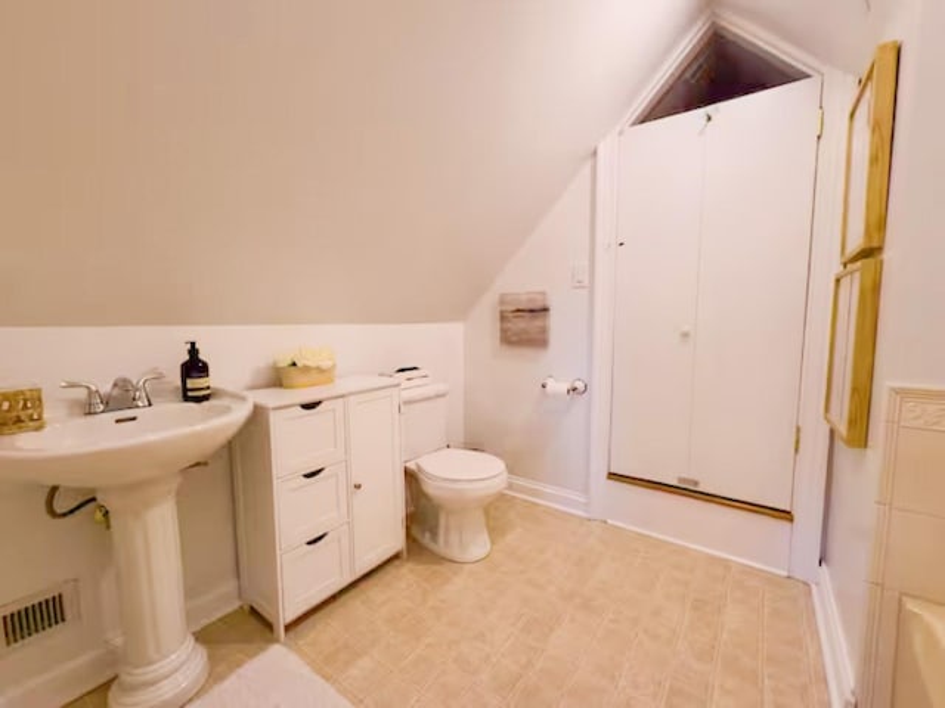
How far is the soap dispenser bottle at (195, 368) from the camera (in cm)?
139.2
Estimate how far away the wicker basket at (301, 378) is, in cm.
167.3
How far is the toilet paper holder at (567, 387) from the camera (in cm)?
224.0
